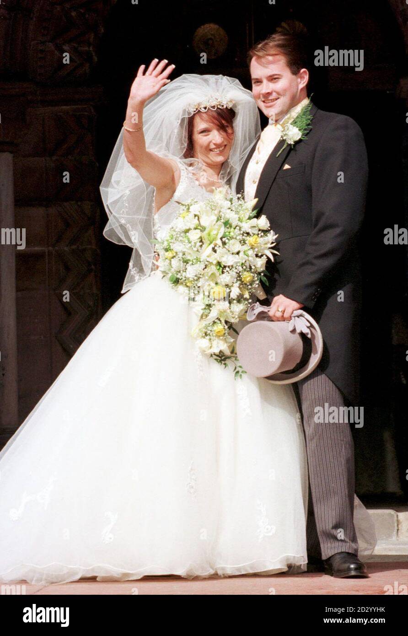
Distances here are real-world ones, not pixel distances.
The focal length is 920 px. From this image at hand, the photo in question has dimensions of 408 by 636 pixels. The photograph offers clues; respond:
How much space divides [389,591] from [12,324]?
11.7 ft

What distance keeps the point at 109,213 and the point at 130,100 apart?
71 centimetres

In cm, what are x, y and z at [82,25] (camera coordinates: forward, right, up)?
(603, -80, 193)

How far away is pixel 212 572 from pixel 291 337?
1.01 meters

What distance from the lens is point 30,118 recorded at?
612cm

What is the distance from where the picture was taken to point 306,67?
4281mm

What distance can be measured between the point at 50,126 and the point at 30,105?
7.9 inches

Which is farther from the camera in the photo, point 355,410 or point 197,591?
point 355,410

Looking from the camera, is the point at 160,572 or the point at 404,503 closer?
the point at 160,572

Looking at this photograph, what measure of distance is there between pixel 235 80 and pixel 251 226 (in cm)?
97

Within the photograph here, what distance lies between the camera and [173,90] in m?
4.55

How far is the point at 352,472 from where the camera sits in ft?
12.9

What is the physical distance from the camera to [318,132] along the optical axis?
13.5ft

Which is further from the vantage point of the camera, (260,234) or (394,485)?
(394,485)

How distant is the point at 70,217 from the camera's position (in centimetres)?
609

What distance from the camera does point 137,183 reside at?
4.55 metres

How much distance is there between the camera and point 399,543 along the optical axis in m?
5.19

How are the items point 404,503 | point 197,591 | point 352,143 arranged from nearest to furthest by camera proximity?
1. point 197,591
2. point 352,143
3. point 404,503

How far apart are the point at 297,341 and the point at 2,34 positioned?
341 centimetres

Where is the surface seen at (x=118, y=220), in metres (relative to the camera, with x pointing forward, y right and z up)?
(4.58, -0.43, 0.49)

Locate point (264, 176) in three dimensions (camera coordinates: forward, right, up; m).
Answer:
(4.20, 0.28, 0.65)

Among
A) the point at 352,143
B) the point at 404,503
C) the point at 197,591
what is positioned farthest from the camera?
the point at 404,503

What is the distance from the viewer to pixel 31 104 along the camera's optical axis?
611 cm
